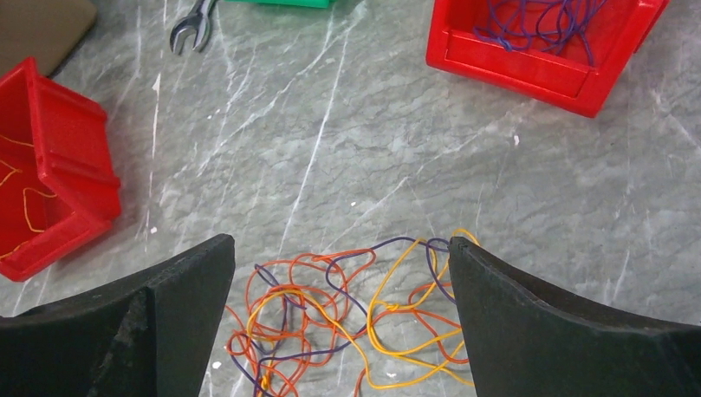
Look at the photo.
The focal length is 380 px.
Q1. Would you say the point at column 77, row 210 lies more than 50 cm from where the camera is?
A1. No.

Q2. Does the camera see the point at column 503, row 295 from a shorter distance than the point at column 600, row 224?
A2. Yes.

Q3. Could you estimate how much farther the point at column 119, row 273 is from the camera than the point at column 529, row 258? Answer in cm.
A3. 11.4 cm.

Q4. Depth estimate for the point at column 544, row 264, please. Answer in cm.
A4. 24.5 cm.

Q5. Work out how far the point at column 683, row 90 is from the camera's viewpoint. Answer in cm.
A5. 24.2 cm.

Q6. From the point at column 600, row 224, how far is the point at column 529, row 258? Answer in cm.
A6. 4.9 cm.

